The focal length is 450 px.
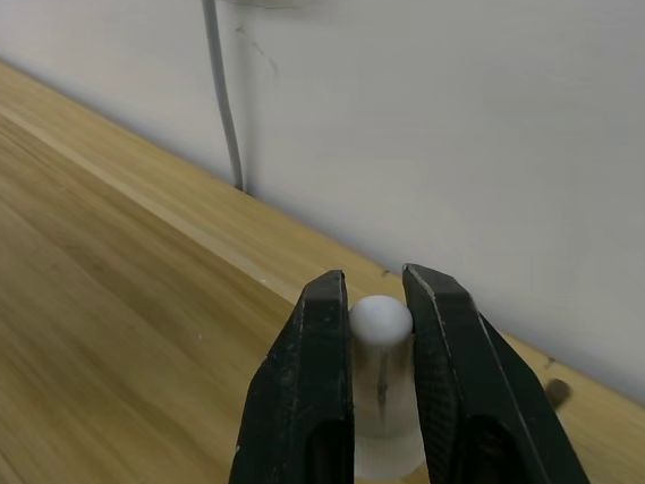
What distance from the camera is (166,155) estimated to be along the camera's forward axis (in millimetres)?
354

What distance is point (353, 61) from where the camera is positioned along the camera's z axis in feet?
0.700

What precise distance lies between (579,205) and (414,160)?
80mm

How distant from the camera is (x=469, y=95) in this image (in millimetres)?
190

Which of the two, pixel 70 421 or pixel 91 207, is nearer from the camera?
pixel 70 421

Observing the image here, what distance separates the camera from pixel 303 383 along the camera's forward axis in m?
0.064

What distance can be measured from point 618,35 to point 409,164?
0.106m

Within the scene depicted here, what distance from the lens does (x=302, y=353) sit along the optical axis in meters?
0.069

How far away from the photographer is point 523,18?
0.526 ft

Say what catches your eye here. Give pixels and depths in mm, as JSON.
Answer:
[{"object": "heater", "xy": [381, 320], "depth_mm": 86}]

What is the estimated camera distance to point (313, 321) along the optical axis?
0.075m

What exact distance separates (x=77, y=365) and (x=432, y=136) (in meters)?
0.209

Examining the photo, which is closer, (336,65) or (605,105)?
(605,105)

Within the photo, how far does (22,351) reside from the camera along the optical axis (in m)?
0.231

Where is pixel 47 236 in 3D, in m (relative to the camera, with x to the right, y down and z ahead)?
(-0.180, -0.004, 0.294)

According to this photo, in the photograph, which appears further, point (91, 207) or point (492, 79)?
point (91, 207)

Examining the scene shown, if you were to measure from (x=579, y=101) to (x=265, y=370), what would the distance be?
0.163 meters

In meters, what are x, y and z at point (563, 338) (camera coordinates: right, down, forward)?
(0.129, 0.052, 0.231)
